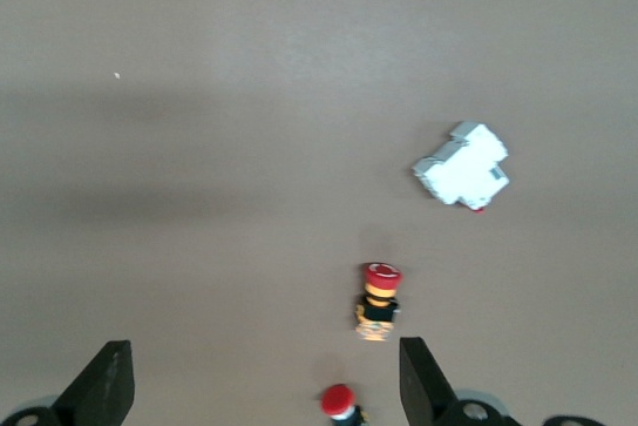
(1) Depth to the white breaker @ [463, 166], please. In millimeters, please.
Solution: That's 439 millimeters.
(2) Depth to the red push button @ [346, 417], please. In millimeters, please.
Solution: That's 497 millimeters.
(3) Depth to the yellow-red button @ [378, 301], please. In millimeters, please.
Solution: That's 470 millimeters.
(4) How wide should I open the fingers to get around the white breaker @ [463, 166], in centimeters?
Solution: Somewhere near 8.2 centimeters.
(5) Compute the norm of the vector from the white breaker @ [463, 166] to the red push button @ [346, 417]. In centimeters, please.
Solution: Roughly 30.0 centimeters in a straight line.
